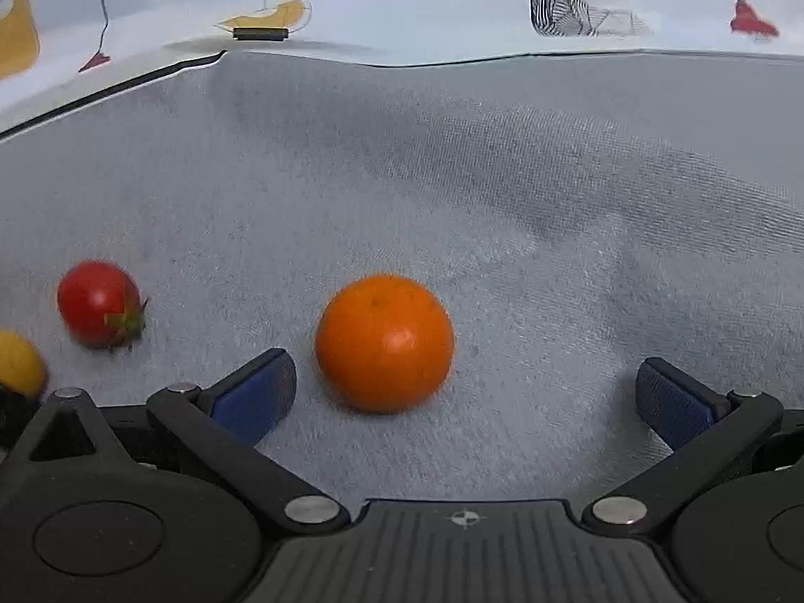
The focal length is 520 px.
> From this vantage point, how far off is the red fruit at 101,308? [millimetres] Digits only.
136
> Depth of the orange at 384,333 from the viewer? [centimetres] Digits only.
12.6
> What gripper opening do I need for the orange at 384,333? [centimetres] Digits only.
3.5
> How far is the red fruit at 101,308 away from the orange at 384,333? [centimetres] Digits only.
9.7
